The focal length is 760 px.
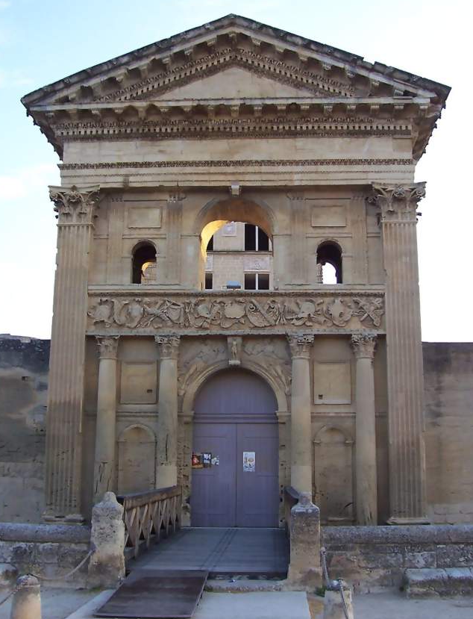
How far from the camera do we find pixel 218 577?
1289 centimetres

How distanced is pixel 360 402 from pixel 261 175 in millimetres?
6622

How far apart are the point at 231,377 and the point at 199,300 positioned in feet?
7.63

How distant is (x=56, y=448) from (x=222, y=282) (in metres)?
33.3

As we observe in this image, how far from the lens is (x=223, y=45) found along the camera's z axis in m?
21.0

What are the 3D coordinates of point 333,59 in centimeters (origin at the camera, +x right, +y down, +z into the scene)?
(259, -671, 2033)

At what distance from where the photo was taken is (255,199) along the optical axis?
68.1 feet

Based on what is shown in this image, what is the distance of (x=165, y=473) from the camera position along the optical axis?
753 inches

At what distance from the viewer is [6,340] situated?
898 inches

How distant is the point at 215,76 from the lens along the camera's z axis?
21.1 meters

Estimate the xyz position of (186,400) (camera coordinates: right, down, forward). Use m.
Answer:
(-1.33, 2.40, 19.93)

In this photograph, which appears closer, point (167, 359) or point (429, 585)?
point (429, 585)

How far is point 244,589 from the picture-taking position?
12.3 meters

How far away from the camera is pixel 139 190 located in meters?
20.9

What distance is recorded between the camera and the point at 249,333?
64.9 feet

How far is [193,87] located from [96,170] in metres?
3.55

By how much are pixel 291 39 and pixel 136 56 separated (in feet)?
13.9

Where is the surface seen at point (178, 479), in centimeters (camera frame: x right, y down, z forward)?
(-150, 442, 1966)

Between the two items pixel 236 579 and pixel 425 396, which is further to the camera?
pixel 425 396

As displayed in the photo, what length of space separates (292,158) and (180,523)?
10053 mm

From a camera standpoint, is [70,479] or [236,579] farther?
[70,479]
